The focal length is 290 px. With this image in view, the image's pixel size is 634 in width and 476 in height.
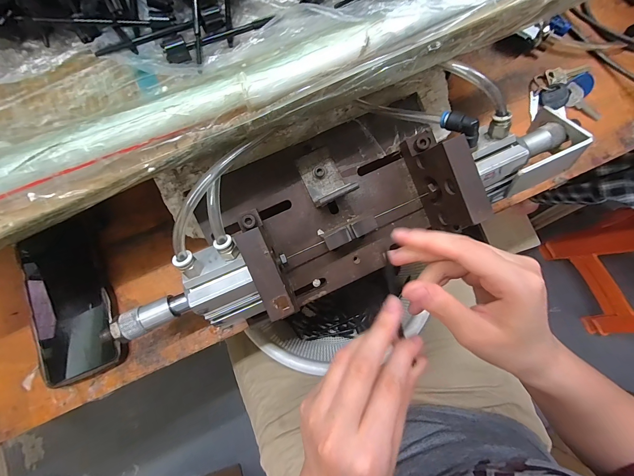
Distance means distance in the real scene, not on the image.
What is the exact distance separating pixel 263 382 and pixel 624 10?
732 millimetres

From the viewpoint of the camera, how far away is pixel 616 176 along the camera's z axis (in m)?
0.519

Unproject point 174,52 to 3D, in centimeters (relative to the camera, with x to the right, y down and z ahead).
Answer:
(-9.6, -12.5, 19.7)

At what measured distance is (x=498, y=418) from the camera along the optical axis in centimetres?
37.7

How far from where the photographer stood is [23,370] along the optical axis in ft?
0.975

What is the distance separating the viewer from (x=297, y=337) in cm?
55.6

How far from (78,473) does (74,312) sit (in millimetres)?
1035

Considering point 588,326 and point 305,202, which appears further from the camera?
point 588,326

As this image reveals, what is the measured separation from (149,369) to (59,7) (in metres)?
0.307

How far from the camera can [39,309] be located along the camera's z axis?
0.989ft

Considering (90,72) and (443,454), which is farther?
(443,454)

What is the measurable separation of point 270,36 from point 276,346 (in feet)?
1.373

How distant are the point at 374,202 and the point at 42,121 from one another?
268mm

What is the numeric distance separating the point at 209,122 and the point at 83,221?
0.219m

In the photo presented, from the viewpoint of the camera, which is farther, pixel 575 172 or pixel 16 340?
pixel 575 172

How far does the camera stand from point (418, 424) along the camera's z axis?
13.83 inches

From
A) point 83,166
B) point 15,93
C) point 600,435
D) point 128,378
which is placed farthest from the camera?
point 128,378

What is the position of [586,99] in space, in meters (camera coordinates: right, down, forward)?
(0.327, -0.168, 0.352)

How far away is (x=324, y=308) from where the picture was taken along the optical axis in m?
0.580

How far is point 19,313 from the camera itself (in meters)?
0.305

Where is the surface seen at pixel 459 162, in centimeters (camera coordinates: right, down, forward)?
(11.1, -5.9, 22.7)

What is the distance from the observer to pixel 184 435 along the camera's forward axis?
93.1cm

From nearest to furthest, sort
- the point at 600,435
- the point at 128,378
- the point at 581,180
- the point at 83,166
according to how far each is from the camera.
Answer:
1. the point at 83,166
2. the point at 600,435
3. the point at 128,378
4. the point at 581,180
